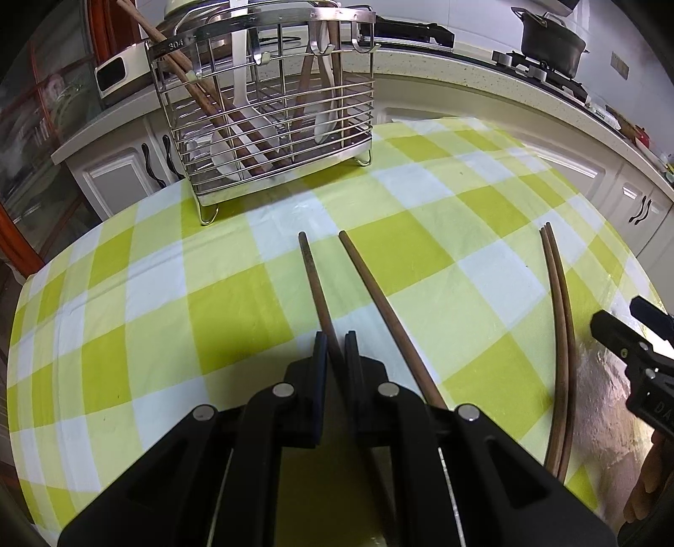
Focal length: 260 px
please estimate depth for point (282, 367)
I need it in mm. Point (282, 367) sits about 125 millimetres away.
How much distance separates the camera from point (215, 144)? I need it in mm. I'd say 150 millimetres.
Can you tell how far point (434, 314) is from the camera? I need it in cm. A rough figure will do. 14 centimetres or so.
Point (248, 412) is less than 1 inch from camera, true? No.
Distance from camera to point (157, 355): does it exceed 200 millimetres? No.
